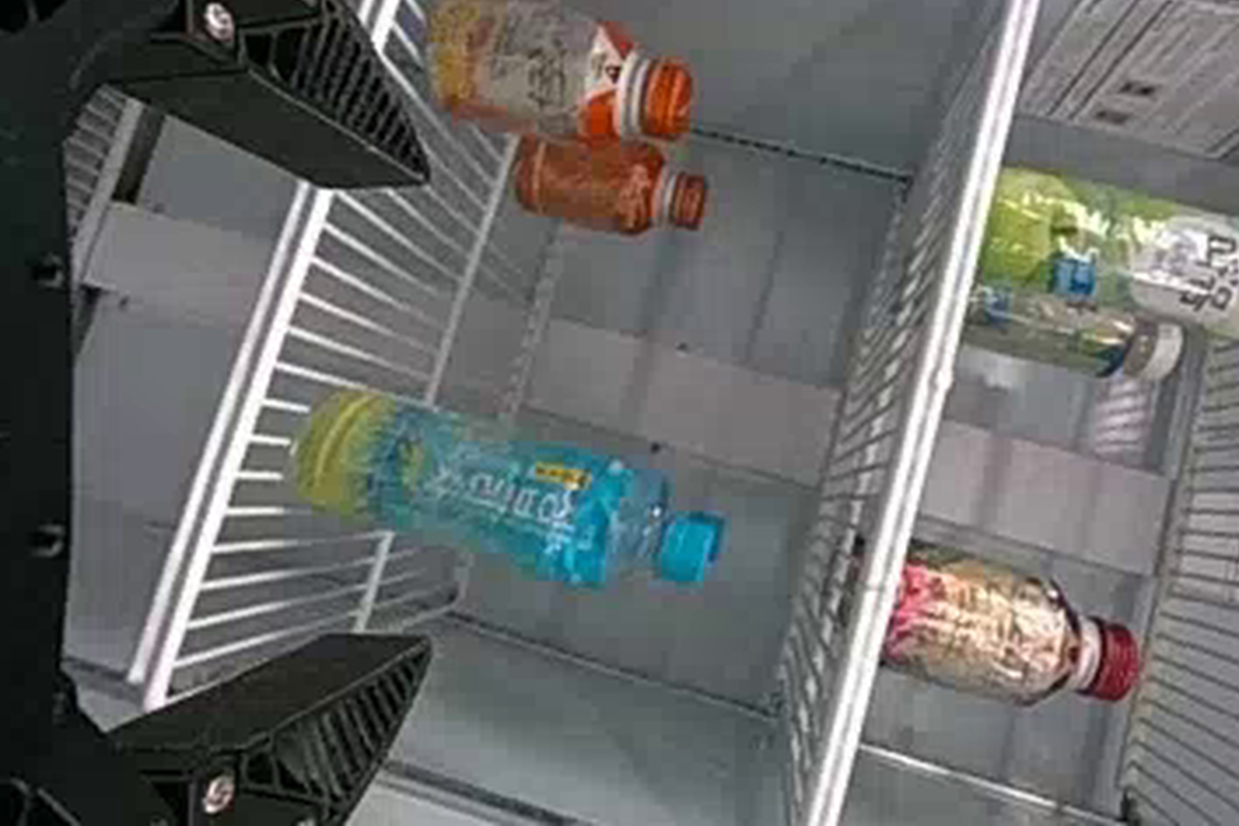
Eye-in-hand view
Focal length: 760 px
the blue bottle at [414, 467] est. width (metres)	0.053
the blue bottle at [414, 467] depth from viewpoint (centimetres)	35.7
